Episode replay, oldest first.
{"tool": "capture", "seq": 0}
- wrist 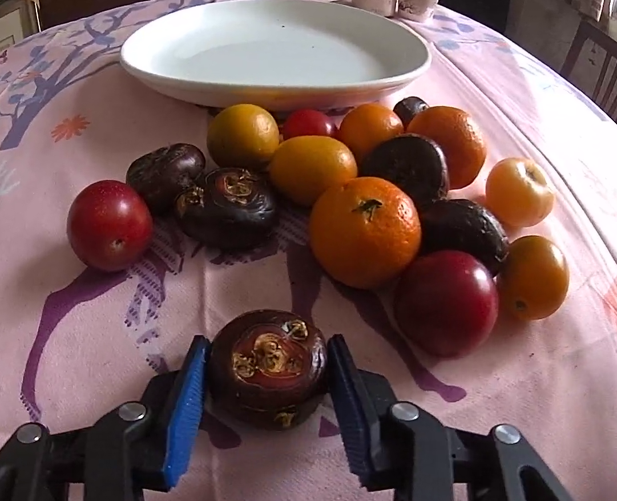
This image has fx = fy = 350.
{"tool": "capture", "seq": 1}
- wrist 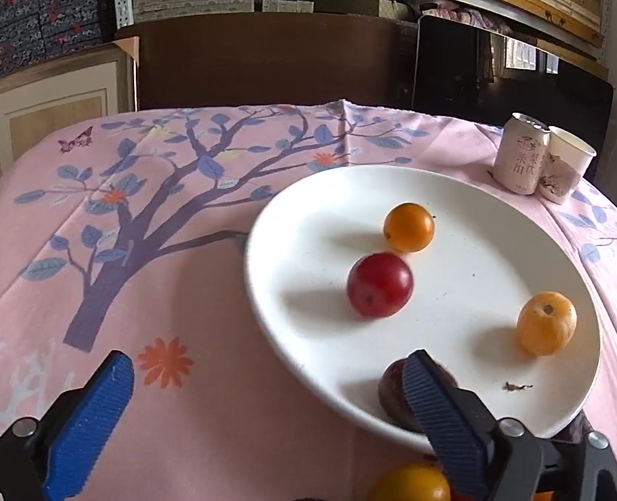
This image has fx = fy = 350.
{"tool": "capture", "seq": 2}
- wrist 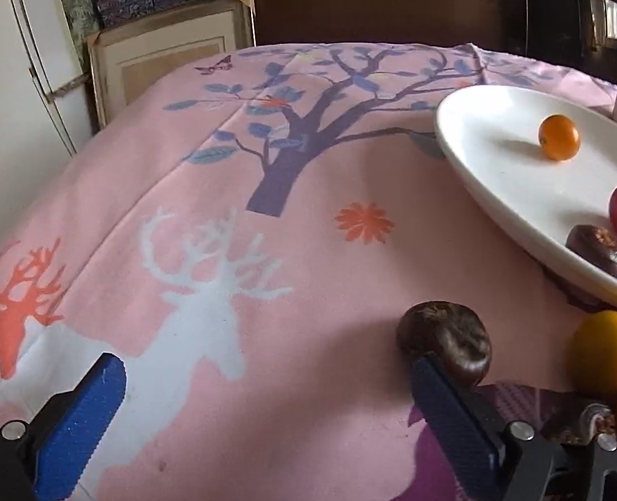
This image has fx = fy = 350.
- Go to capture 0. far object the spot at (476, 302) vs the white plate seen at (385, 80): The white plate seen at (385, 80).
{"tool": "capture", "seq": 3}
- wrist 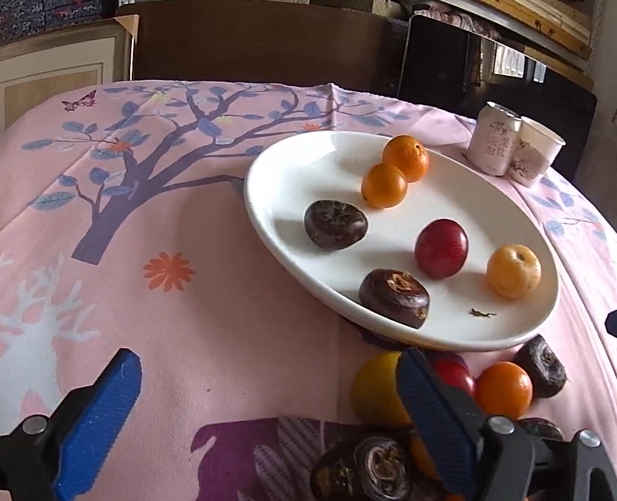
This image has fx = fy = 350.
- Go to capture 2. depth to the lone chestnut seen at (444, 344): 11.6 cm.
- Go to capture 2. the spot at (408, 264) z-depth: 17.3 cm.
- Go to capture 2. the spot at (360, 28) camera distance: 91.9 cm.
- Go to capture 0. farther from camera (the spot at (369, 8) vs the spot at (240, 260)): The spot at (369, 8).
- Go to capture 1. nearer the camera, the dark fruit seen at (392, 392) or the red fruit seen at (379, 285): The dark fruit.
